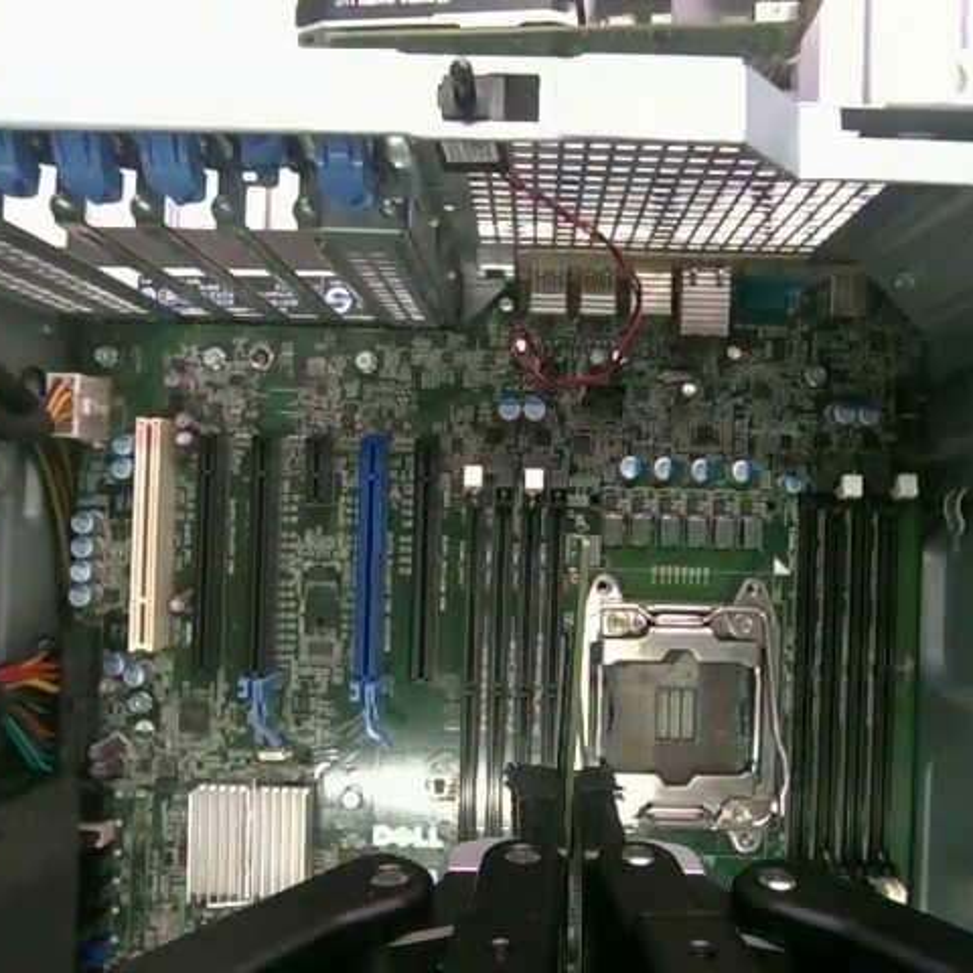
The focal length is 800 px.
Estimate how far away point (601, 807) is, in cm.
13.0
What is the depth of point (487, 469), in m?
0.303
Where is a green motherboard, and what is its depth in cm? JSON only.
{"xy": [513, 491], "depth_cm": 29.3}
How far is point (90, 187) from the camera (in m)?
0.188
